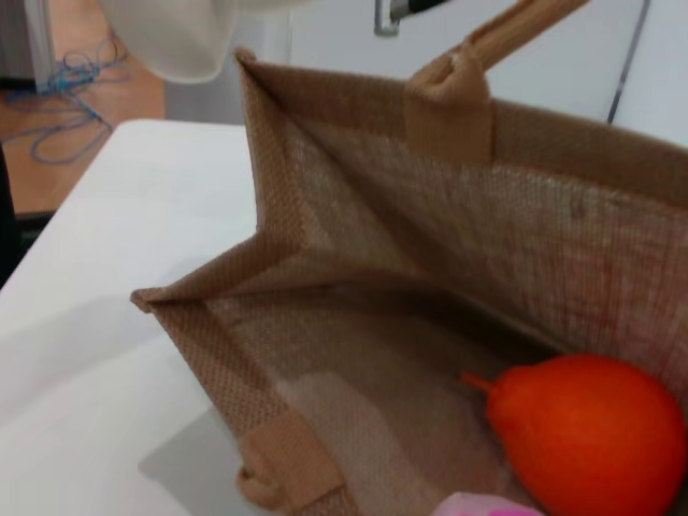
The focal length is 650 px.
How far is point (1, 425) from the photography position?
0.333 m

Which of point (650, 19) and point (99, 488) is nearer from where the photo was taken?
point (99, 488)

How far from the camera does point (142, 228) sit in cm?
50.8

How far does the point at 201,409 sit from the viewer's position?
356mm

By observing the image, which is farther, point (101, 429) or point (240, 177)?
point (240, 177)

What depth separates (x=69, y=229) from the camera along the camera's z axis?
0.496 m

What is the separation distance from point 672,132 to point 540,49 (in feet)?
0.525

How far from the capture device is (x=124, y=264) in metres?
0.464

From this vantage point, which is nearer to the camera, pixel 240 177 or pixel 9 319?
pixel 9 319

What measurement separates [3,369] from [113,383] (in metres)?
0.062

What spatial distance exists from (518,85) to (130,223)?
1.459 feet

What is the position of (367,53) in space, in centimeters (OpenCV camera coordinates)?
(1.8, -23.0, 72.9)

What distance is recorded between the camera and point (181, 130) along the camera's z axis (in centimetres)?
68.4

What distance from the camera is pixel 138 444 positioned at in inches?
13.02

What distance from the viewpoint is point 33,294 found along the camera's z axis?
427 millimetres

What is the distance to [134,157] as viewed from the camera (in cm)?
61.5

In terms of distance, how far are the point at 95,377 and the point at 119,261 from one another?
121 mm

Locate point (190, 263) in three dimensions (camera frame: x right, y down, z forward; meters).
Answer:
(-0.117, 0.003, 0.474)

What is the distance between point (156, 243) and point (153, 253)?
1.3cm

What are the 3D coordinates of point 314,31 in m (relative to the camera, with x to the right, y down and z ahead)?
(-0.041, -0.253, 0.726)

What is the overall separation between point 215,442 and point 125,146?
391 mm
